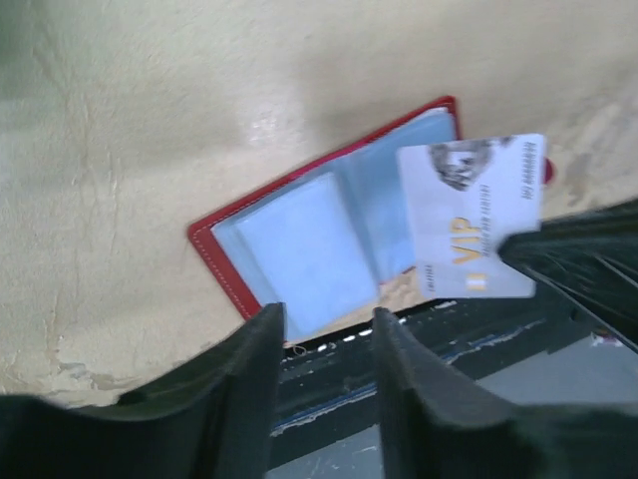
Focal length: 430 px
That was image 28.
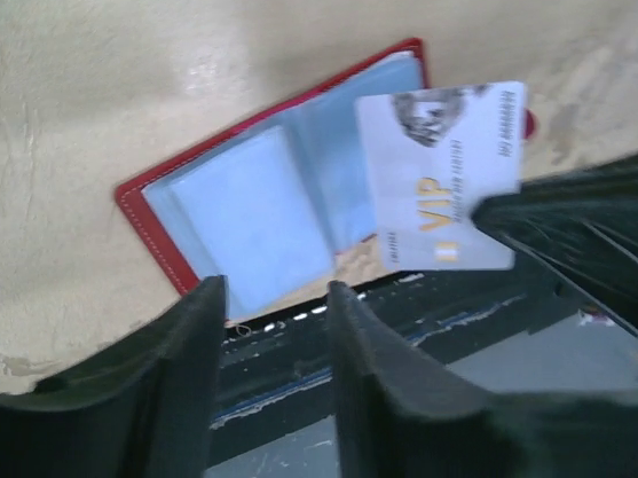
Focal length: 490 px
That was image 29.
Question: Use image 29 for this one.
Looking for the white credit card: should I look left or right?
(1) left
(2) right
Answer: (2) right

